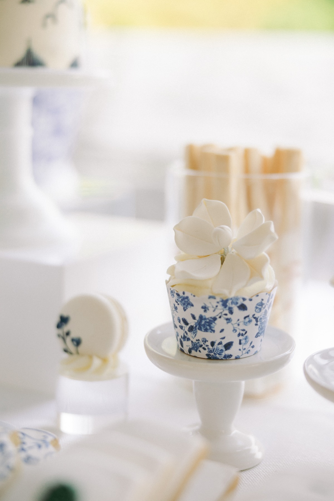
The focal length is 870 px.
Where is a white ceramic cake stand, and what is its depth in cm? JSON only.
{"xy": [221, 388], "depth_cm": 57.5}
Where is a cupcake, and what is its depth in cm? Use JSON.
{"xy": [221, 283], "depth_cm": 53.3}
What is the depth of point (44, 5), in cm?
65.2
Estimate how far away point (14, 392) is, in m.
0.683
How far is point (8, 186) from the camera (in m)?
0.711
